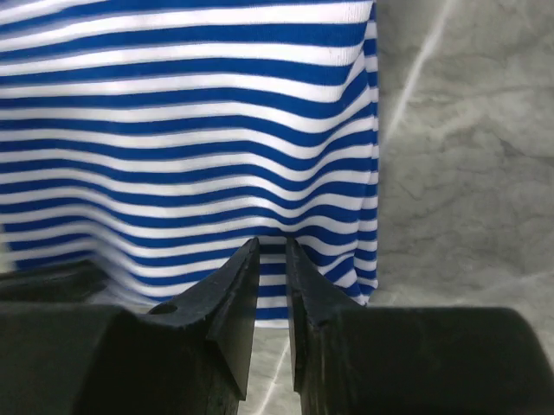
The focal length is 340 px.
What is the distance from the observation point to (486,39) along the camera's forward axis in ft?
0.325

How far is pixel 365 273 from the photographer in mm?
141

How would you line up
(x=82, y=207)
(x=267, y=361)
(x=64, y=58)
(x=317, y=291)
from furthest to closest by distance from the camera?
(x=267, y=361) → (x=82, y=207) → (x=64, y=58) → (x=317, y=291)

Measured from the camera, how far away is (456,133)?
112 mm

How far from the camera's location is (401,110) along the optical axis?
0.376 feet

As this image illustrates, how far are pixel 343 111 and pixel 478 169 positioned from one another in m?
0.050

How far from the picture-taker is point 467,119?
109mm

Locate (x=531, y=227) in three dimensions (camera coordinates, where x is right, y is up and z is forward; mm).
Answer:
(86, -8, 117)

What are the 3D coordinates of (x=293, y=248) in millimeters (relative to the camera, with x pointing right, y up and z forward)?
(4, -16, 130)

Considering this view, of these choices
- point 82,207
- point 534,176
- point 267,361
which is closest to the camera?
point 534,176

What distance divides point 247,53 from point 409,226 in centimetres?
8.6

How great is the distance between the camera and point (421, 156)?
11.9 cm

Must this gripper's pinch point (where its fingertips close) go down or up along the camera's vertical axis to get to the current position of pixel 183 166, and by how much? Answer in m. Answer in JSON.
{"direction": "up", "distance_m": 0.034}

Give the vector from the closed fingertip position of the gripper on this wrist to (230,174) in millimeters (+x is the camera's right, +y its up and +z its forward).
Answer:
(-16, 31, -13)

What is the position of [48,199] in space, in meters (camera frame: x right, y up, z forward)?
(-0.115, 0.003, 0.164)

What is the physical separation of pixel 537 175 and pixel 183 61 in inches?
4.93

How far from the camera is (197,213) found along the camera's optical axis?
0.147 m

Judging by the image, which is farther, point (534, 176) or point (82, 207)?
point (82, 207)

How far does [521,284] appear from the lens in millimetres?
127

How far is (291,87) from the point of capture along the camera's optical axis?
0.359ft

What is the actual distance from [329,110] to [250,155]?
36mm

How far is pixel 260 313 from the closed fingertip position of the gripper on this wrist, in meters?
0.035

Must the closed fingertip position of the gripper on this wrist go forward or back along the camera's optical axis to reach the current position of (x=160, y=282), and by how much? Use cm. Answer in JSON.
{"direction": "forward", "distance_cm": 2.1}

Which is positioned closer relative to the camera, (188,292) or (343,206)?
(188,292)

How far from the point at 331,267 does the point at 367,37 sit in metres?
0.085

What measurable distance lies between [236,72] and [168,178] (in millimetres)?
54
